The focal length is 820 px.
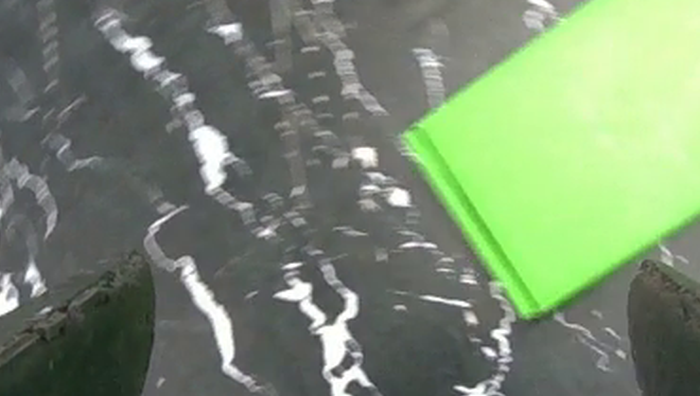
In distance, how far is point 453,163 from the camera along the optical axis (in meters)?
0.295

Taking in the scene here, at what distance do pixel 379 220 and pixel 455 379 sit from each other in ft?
0.224

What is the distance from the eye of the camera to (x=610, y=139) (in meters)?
0.279

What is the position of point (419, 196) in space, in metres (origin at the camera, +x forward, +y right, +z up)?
(0.324, 0.028, 0.001)

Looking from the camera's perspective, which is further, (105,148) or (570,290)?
(105,148)

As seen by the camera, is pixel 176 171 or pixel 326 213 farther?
pixel 176 171

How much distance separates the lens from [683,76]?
0.896 ft

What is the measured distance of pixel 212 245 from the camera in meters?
0.349

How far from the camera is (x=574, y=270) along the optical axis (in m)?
0.280

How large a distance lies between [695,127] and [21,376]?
0.773 feet

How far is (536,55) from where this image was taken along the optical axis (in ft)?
0.946

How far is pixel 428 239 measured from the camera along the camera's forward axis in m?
0.321

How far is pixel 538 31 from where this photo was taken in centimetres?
31.4

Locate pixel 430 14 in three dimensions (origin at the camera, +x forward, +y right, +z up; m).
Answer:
(0.327, 0.033, 0.074)

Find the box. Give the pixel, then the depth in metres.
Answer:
(627, 120), 0.278 metres

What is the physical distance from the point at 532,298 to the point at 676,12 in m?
0.111

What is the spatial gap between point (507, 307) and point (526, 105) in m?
0.078
